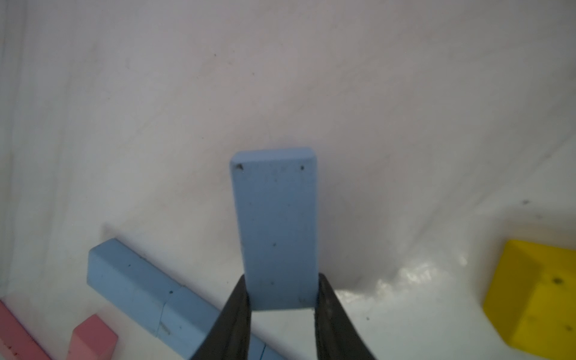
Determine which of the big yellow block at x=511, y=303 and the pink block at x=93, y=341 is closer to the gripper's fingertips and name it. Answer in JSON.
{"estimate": "big yellow block"}
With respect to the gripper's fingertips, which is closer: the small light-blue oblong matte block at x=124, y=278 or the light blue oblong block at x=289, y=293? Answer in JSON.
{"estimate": "light blue oblong block"}
